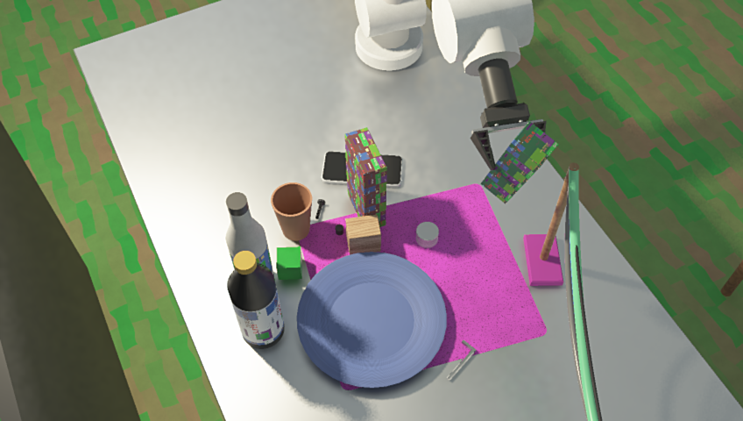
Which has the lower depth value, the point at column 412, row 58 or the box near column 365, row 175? the box near column 365, row 175
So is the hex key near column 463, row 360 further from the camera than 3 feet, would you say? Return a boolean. true
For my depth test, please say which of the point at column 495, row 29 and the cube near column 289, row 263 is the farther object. the cube near column 289, row 263
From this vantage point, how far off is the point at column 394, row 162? about 4.7 feet
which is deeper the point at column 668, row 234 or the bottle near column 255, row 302 the point at column 668, row 234
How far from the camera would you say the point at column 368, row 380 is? about 4.0 feet
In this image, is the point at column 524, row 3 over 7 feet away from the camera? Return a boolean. false
